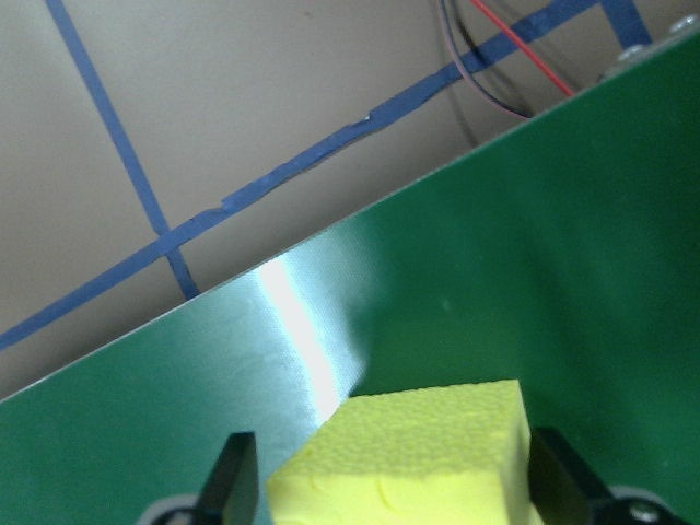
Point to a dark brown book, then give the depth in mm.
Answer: I can't tell, because I don't see any dark brown book.
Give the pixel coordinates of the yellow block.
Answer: x=410, y=453
